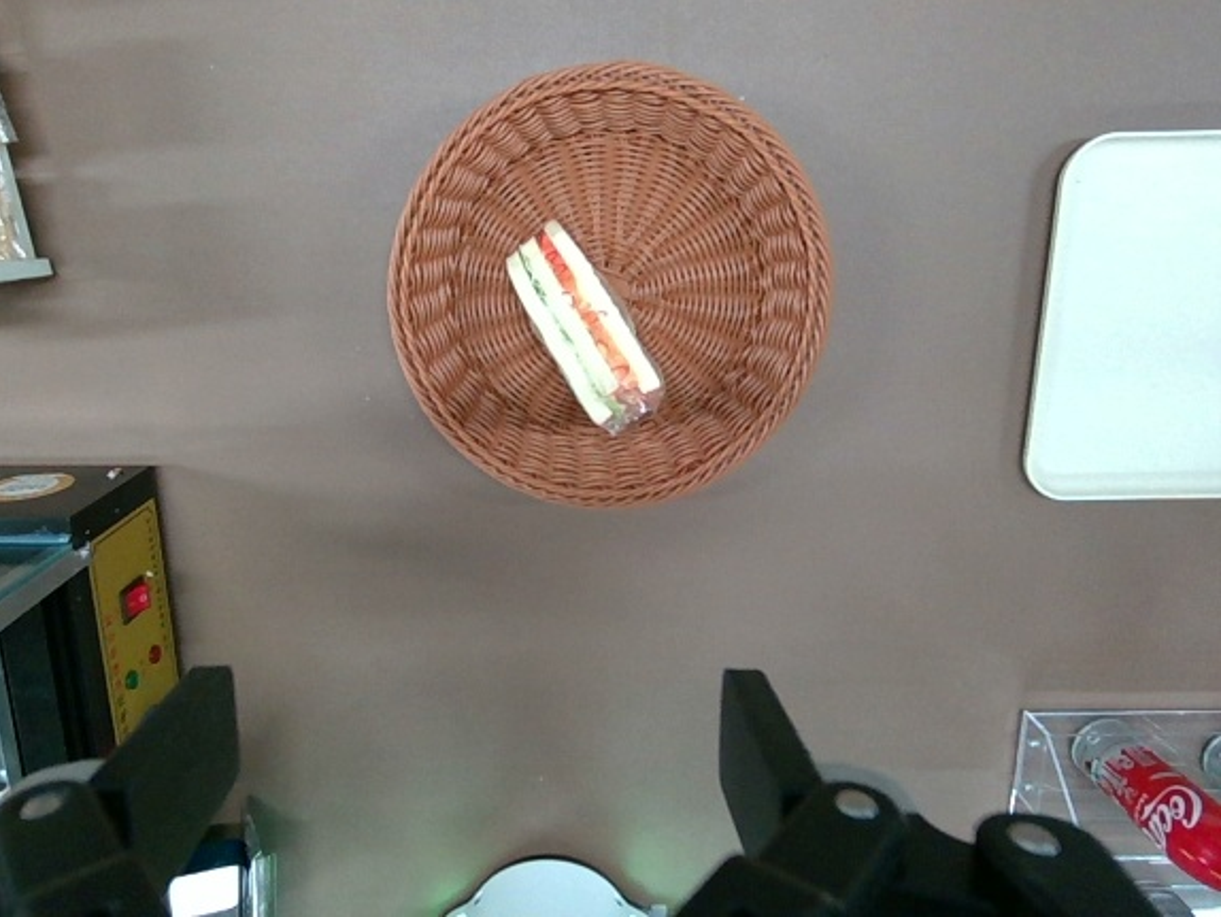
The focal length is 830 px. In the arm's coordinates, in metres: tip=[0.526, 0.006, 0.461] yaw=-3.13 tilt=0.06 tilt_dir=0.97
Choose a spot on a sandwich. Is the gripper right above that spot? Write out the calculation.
Sandwich: at (613, 379)
Spot straight below the gripper: (545, 360)
Offset right in the picture ~ 0.043 m
Offset up in the picture ~ 0.003 m
Picture right, in the arm's axes = (cos(yaw), sin(yaw)) = (cos(-3.13), sin(-3.13)) = (-1.000, -0.012)
Picture up, in the arm's axes = (-sin(yaw), cos(yaw)) = (0.012, -1.000)
Move = offset right * picture right + offset up * picture up = 0.043 * (-1.000, -0.012) + 0.003 * (0.012, -1.000) = (-0.043, -0.004) m
Goal = tip + move = (0.526, 0.006) + (-0.043, -0.004) = (0.483, 0.002) m
Distance to move = sqrt((-0.043)**2 + (-0.004)**2) = 0.043 m
Lined up (within 0.02 m)? 0.043 >= 0.02, so no
